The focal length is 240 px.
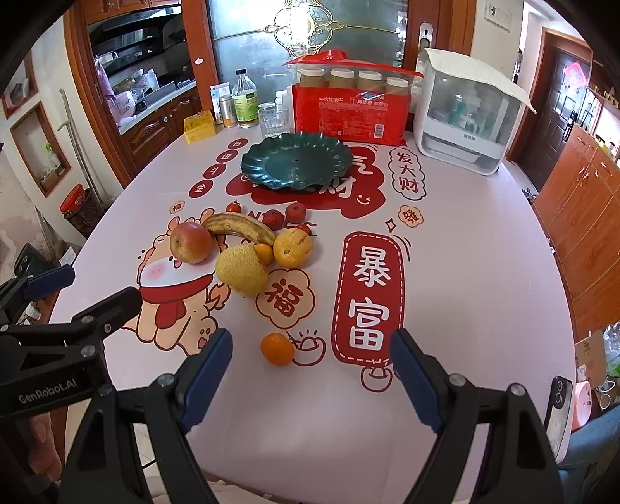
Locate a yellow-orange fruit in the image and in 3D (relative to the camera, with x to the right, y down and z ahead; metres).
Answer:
(293, 247), at (-0.023, -0.025, 0.305)

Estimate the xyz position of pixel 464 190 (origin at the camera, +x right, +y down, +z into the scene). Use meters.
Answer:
(0.358, -0.177, 0.446)

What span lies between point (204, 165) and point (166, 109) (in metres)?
1.316

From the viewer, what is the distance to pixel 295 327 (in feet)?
0.963

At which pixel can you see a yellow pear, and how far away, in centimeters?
[242,270], 26.9 centimeters

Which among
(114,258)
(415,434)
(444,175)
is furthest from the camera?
(444,175)

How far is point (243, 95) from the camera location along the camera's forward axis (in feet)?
1.746

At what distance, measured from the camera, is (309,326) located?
0.294m

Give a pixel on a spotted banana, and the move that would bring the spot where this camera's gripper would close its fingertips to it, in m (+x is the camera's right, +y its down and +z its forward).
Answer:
(240, 227), offset (-0.109, -0.097, 0.221)

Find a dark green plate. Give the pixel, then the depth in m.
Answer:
(297,161), 0.487 m

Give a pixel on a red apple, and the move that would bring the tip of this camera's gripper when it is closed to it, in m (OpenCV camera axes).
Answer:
(191,242), offset (-0.175, -0.071, 0.183)

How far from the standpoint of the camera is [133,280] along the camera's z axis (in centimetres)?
33.6

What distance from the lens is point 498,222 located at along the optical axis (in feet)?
1.292

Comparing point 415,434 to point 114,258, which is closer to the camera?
point 415,434

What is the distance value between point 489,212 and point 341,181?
0.346m

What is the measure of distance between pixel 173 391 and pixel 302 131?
1.976ft

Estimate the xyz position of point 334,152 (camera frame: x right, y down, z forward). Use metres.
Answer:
(0.055, -0.259, 0.490)

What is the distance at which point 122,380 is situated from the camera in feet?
0.795

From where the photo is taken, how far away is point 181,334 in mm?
286

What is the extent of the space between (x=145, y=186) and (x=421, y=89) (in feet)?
2.469

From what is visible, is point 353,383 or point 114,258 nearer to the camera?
point 353,383

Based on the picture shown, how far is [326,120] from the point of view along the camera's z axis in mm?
497

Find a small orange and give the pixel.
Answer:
(276, 349)
